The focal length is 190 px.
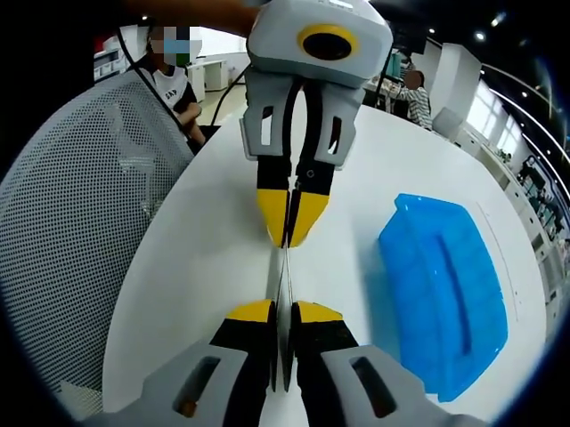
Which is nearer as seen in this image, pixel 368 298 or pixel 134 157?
pixel 368 298

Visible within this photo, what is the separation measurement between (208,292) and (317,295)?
8.1cm

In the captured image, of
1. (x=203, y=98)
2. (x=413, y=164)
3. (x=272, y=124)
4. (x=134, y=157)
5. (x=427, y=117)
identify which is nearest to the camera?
(x=272, y=124)

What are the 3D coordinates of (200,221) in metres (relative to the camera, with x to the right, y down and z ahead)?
(-0.080, 0.003, 0.165)

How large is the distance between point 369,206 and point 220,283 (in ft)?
0.568

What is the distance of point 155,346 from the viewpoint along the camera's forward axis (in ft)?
0.284

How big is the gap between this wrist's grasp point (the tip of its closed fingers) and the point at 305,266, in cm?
3.3

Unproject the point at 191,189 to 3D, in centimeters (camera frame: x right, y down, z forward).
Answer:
(-10.7, -3.2, 19.1)

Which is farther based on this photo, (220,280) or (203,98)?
(203,98)

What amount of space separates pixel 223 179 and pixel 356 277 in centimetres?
17.2

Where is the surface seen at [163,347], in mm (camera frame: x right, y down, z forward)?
(-87, 93, 88)

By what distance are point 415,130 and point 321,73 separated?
62.0 cm

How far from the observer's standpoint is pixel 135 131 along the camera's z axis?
0.493 ft

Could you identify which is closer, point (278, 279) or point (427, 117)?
point (278, 279)

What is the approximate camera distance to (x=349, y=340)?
6.4 centimetres

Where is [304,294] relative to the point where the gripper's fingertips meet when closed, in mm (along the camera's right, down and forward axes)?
(9, -5, 7)

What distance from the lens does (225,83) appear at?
123.70 inches

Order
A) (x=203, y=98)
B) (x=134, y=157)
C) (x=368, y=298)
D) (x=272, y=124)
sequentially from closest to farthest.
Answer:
(x=272, y=124), (x=368, y=298), (x=134, y=157), (x=203, y=98)

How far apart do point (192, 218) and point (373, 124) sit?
18.32 inches

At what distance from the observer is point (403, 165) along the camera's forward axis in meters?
0.287

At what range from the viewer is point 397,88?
135.1 cm

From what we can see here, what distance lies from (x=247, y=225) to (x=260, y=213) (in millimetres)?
19

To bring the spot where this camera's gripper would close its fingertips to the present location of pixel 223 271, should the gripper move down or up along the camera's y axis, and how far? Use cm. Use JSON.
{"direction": "up", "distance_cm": 2.0}

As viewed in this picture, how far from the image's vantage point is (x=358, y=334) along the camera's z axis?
4.44 inches

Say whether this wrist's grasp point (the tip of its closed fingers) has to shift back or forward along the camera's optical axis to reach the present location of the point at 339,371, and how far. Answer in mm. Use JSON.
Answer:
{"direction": "back", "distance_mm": 82}

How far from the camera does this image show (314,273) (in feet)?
0.473

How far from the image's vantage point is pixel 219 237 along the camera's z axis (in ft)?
0.512
